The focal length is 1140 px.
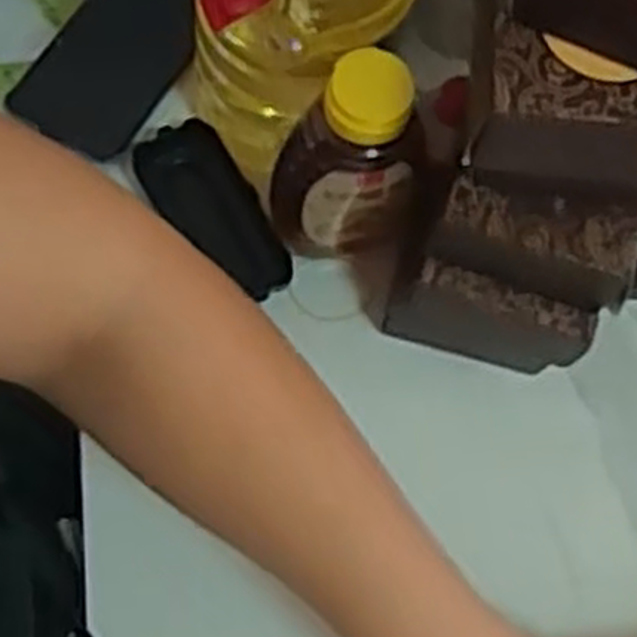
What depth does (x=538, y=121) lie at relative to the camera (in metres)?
0.430

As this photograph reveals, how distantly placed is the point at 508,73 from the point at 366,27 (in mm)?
131

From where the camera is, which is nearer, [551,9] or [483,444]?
[551,9]

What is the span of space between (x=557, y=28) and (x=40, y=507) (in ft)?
1.160

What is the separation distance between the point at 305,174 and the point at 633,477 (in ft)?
0.786

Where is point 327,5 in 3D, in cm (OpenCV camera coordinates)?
(0.4, -14.6, 52.3)

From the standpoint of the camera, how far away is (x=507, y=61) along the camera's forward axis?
42.7 centimetres

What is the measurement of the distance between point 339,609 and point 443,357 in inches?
7.98

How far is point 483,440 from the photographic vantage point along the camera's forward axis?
2.039 feet

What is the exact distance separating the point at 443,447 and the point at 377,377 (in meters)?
0.050

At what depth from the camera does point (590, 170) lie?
463 mm

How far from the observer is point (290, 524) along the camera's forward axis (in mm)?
438

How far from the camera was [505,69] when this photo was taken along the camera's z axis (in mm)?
425

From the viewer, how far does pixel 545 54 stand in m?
0.434

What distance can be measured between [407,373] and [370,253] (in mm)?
69

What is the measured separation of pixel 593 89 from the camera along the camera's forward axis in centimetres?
42.6

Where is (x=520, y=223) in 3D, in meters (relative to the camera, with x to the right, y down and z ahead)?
(0.089, -0.043, 0.509)

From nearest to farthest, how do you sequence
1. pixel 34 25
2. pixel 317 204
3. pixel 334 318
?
pixel 317 204 < pixel 334 318 < pixel 34 25

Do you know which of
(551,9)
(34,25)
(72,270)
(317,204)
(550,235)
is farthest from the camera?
(34,25)

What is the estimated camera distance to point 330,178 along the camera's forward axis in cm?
54.8

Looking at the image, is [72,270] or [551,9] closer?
[72,270]

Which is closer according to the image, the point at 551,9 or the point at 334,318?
the point at 551,9

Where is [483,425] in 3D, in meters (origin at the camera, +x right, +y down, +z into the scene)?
(0.087, 0.056, 0.623)
